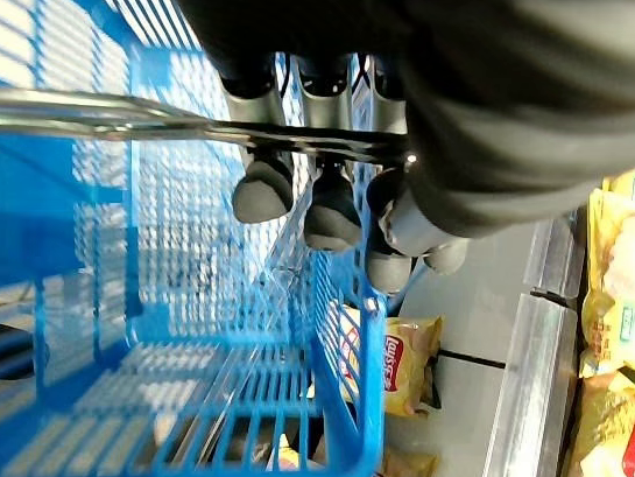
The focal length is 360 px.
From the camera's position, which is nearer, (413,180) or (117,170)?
(413,180)

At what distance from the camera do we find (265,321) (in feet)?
1.35

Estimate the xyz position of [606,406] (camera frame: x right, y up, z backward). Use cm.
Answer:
(30.6, -17.8, -36.5)

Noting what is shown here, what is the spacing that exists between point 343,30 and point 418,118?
2.3cm

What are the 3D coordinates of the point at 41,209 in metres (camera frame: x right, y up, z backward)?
(-0.191, 0.020, -0.264)

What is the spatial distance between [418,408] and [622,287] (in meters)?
0.42

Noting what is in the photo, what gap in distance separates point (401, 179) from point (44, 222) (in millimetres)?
266

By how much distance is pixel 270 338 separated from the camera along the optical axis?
0.41 metres

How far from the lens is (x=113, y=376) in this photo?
0.31 metres

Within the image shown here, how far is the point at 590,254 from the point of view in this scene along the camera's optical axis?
0.41 m

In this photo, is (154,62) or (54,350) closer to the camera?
(54,350)

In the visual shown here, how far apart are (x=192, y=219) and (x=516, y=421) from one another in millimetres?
383

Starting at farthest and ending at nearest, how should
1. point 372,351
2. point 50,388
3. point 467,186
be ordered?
point 50,388 → point 372,351 → point 467,186

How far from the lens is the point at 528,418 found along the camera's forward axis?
0.34 meters

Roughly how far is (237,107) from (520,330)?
0.36 m

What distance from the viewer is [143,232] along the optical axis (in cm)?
39.1

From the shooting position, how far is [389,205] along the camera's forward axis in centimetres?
10.8

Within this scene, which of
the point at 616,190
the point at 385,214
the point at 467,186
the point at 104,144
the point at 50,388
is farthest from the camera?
the point at 616,190

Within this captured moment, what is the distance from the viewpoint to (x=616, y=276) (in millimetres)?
401

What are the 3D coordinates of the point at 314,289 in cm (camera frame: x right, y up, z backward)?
(-0.4, -5.7, -39.7)

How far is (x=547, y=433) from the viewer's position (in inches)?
13.42

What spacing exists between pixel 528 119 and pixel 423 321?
0.69m

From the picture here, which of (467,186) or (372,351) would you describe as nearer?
(467,186)
